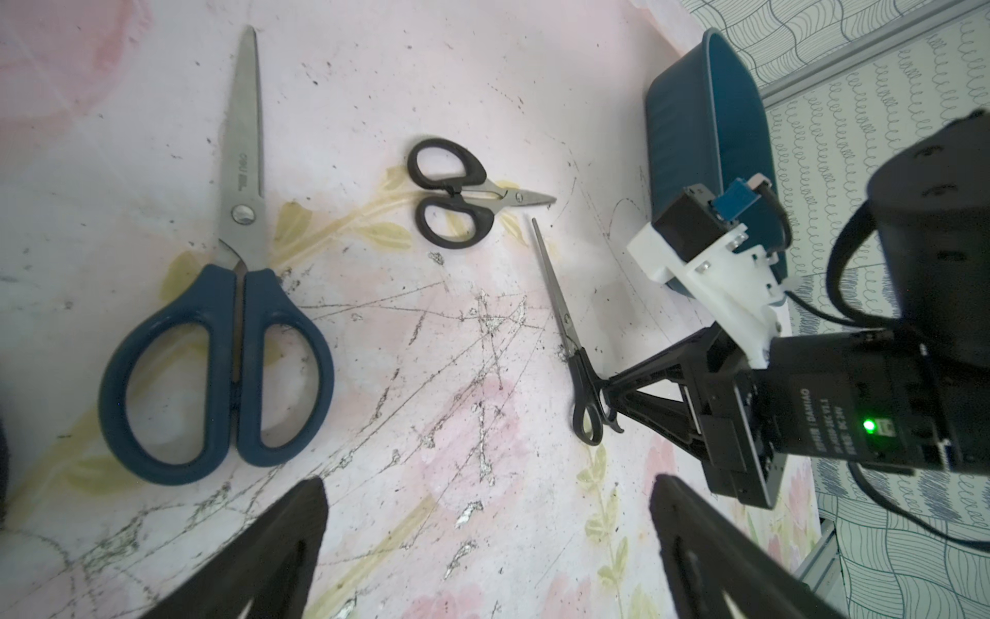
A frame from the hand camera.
TCP correction for the dark blue-handled scissors at (204, 306) - left 0.10 metres; up 0.03 metres
in-plane offset from the tool axis to the black-handled steel scissors at (479, 207) - left 0.01 metres; up 0.04 metres
the dark blue-handled scissors at (204, 306) along-axis offset from the fingertips - 0.05 metres
